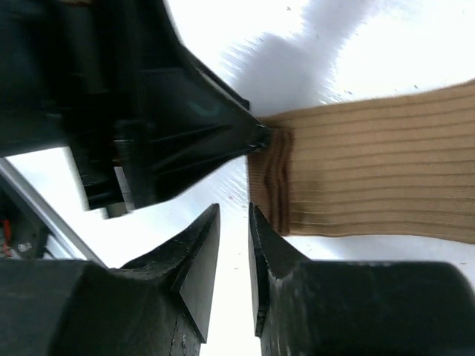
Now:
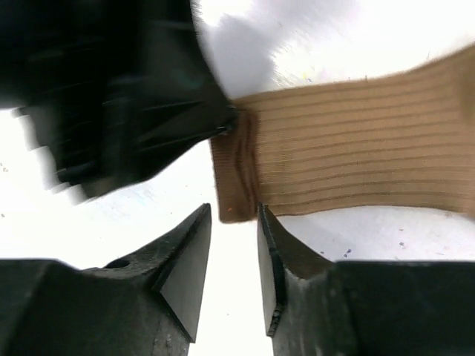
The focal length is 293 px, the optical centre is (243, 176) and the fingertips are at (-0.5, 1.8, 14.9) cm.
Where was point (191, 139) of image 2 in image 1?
[221, 158]
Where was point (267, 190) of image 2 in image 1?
[298, 209]
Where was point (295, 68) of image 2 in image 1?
[335, 82]
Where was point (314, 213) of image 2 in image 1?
[349, 236]
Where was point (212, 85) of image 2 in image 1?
[234, 110]
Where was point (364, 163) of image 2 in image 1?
[405, 188]
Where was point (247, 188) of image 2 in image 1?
[276, 205]
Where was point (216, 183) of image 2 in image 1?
[250, 198]
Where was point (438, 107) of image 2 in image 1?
out of view
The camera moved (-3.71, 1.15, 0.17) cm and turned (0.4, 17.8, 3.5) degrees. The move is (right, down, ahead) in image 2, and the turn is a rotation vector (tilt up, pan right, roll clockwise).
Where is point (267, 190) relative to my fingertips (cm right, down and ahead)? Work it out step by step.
Match in image 1: (298, 209)
Lens distortion: small
Without the rotation = (298, 209) rotated by (-0.4, -17.8, -3.5) degrees = (208, 210)
Shift in x = 208 - 267 = -59 px
Pixels from centre = 208 - 243 = -35 px
Depth = (focal length · move right - pixels from centre · move ahead) / shift = (293 · (-3.71) - (-35) · 0.17) / (-59) = (-1087.03 - (-5.95)) / (-59) = -1081.08 / (-59) = 18.3 cm
Right of the camera = (x - centre x) · depth / focal length = (267 - 243) · 18.3 / 293 = 1.5 cm
Down from the camera = (y - centre y) · depth / focal length = (190 - 176) · 18.3 / 293 = 0.9 cm
Offset = (right, down, depth) - fingertips = (1.5, 0.9, 18.3) - (-0.5, 1.8, 14.9) = (2.0, -0.9, 3.4) cm
Between the fingers? no
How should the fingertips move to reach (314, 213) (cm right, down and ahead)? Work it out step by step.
Match in image 1: (349, 236)
Lens distortion: small
Without the rotation = (349, 236) rotated by (-0.4, -17.8, -3.5) degrees = (257, 231)
Shift in x = 257 - 314 = -57 px
Pixels from centre = 257 - 243 = 14 px
Depth = (focal length · move right - pixels from centre · move ahead) / shift = (293 · (-3.71) - 14 · 0.17) / (-57) = (-1087.03 - 2.38) / (-57) = -1089.41 / (-57) = 19.1 cm
Right of the camera = (x - centre x) · depth / focal length = (314 - 243) · 19.1 / 293 = 4.6 cm
Down from the camera = (y - centre y) · depth / focal length = (213 - 176) · 19.1 / 293 = 2.4 cm
Offset = (right, down, depth) - fingertips = (4.6, 2.4, 19.1) - (-0.5, 1.8, 14.9) = (5.1, 0.6, 4.2) cm
Between the fingers? no
